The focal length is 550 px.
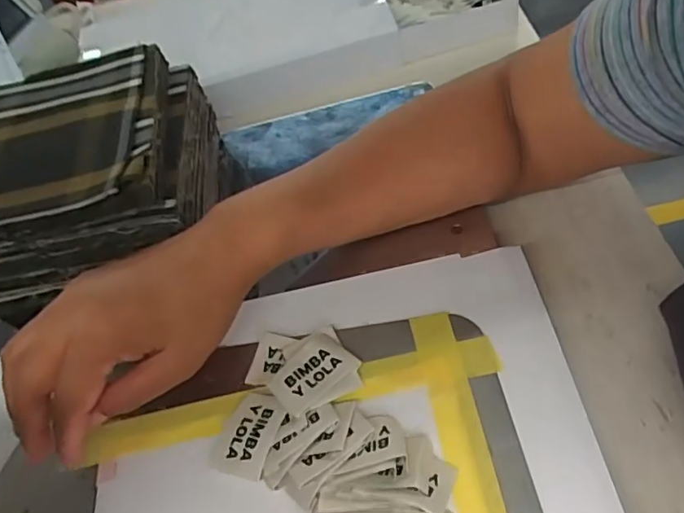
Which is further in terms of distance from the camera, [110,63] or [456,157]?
[110,63]

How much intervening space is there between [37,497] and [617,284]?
379mm

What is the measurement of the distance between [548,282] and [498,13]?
0.296 m

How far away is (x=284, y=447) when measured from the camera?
30.2 cm

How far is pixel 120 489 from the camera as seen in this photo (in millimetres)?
325

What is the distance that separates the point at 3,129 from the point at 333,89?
0.901ft

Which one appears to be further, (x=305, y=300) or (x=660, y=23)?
(x=305, y=300)

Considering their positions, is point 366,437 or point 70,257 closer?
point 366,437

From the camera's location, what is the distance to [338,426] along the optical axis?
0.977 ft

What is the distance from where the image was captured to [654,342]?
31.9cm

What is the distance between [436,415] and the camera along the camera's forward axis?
0.989ft

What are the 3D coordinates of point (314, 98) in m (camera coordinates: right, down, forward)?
(-0.024, -0.154, 0.548)

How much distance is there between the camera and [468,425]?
0.963ft

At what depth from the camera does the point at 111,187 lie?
33.3 centimetres

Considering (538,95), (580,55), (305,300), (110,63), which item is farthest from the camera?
(110,63)

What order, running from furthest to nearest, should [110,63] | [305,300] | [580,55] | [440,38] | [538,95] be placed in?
[440,38] → [110,63] → [305,300] → [538,95] → [580,55]

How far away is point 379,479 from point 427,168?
18.8 cm

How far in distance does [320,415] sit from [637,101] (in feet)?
0.793

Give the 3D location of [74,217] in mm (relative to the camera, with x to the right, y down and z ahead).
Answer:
(-157, -23, 345)

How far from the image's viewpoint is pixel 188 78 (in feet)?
1.383

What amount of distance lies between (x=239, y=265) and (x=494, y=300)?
0.524 ft

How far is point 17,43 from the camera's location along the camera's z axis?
0.578 metres

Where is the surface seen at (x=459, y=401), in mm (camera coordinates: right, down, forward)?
(68, 82, 304)
